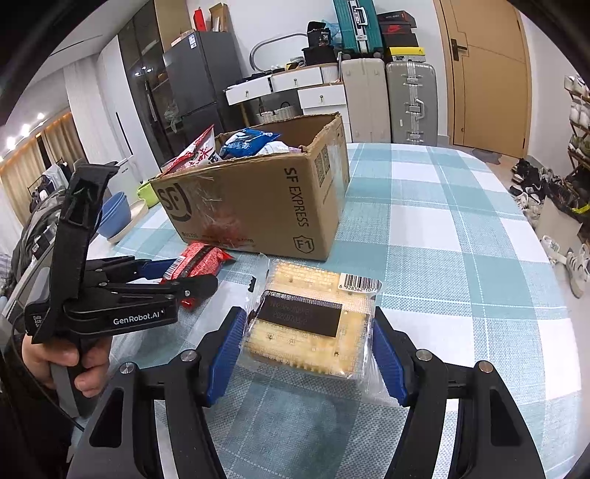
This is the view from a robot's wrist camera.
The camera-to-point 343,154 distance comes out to 253 millimetres.
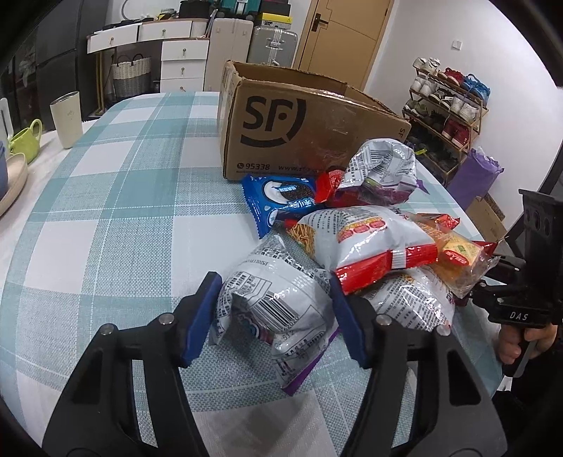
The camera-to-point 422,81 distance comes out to 1223 millimetres.
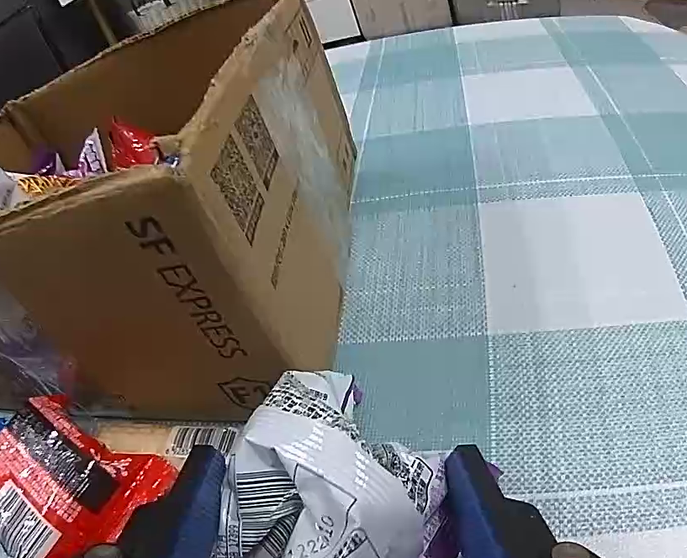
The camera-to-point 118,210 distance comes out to 106 millimetres.
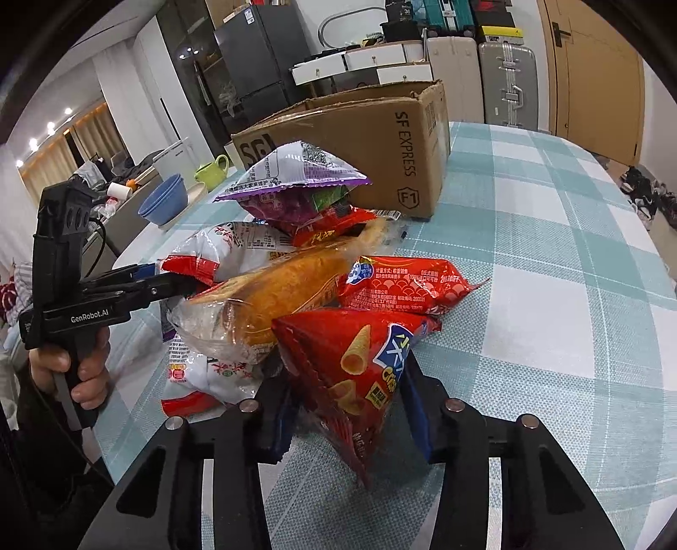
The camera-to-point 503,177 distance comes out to 236 millimetres.
